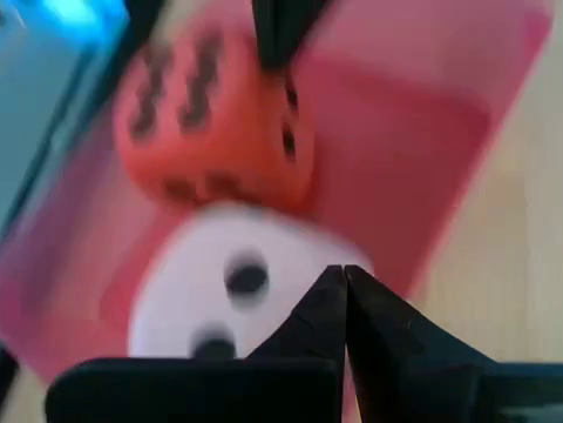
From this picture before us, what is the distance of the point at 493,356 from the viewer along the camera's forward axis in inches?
6.95

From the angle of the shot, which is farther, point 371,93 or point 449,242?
point 371,93

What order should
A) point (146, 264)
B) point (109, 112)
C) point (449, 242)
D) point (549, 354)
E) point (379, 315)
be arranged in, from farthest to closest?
1. point (109, 112)
2. point (146, 264)
3. point (449, 242)
4. point (549, 354)
5. point (379, 315)

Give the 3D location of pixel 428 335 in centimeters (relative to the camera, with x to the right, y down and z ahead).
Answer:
(2.6, 2.1, 6.4)

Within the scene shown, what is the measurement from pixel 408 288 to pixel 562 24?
200 millimetres

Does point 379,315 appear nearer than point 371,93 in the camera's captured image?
Yes

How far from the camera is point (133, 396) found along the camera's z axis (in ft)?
0.123

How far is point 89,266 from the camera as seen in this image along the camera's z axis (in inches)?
10.21

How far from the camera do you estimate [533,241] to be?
0.625 feet

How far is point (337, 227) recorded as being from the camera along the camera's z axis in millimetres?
223

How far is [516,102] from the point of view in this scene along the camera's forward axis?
222 millimetres

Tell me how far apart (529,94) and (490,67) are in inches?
1.19

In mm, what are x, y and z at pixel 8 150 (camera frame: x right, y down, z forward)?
(-1202, -266, 1732)

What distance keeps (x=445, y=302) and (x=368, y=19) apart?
208mm

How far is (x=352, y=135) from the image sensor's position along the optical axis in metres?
0.245

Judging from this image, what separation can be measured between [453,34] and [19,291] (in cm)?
34.3

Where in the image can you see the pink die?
(218, 295)

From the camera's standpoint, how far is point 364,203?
0.737 ft
